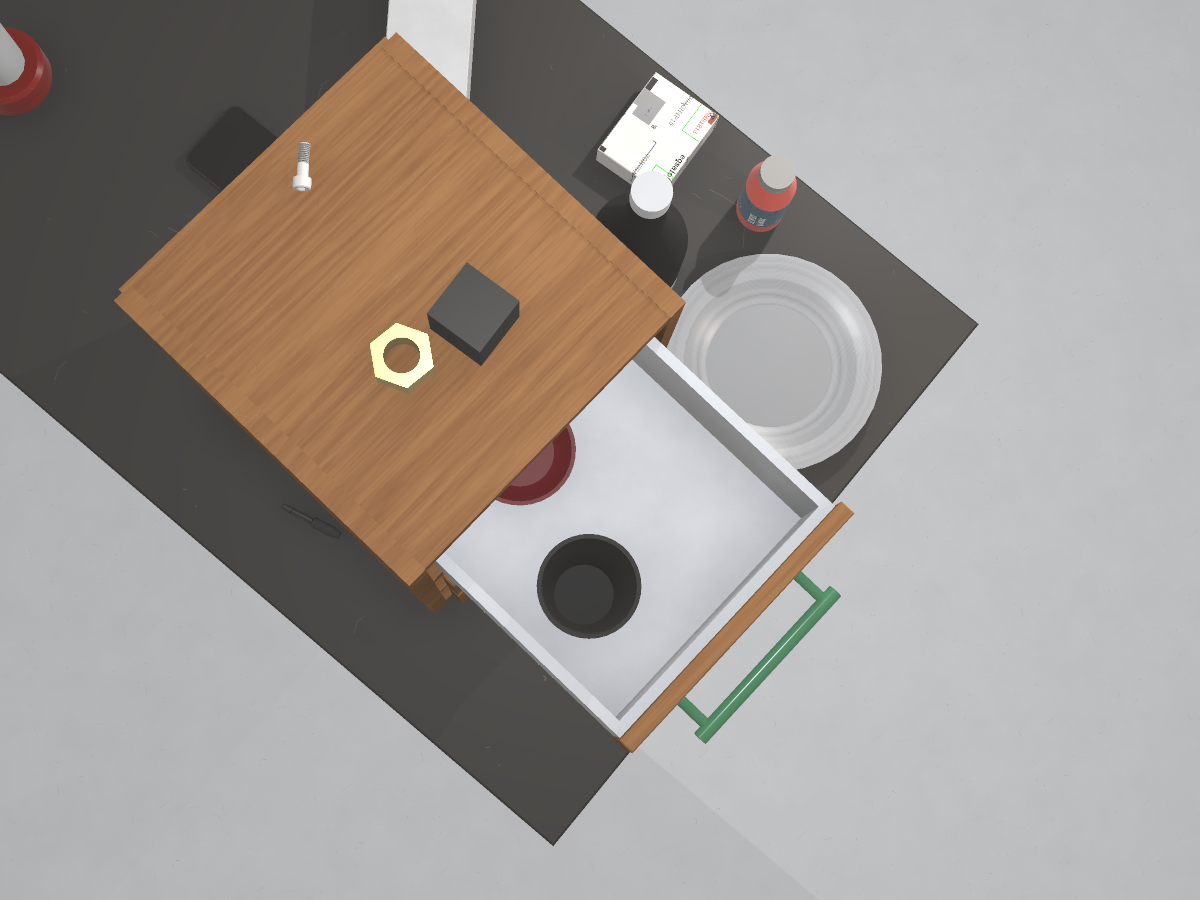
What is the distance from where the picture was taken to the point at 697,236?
4.715ft

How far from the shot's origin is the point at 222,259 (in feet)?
3.51

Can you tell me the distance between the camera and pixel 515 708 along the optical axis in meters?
1.36

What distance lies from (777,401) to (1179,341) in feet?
3.85

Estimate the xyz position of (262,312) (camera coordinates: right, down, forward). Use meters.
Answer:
(-0.225, -0.092, 1.066)

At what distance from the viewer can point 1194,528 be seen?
90.87 inches

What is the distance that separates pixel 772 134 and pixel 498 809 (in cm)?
105.6

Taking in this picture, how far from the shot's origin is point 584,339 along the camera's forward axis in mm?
1074

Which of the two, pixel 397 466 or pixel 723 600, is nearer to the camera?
pixel 397 466

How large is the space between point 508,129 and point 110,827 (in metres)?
1.22

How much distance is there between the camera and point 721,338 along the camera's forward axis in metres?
1.42

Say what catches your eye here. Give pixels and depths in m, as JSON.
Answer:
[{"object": "block", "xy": [473, 314], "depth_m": 1.029}, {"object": "box", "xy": [657, 132], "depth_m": 1.420}]

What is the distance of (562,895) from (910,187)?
1137 millimetres

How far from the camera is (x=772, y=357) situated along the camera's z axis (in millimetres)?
1419

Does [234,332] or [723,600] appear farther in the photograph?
[723,600]

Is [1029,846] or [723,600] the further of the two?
[1029,846]

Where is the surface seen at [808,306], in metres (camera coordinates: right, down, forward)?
(0.186, -0.128, 1.425)

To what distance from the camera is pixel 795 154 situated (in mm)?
2366
